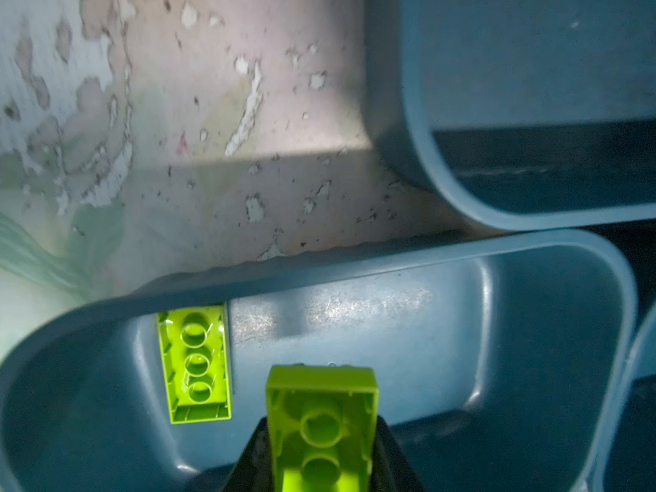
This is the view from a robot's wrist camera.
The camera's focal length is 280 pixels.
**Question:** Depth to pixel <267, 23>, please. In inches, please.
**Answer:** 5.1

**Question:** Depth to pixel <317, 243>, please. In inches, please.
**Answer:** 6.0

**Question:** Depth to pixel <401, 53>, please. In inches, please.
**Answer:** 3.0

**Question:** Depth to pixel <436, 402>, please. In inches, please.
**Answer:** 7.5

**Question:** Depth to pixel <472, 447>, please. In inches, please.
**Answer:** 7.0

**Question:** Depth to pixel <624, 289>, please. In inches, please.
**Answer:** 4.3

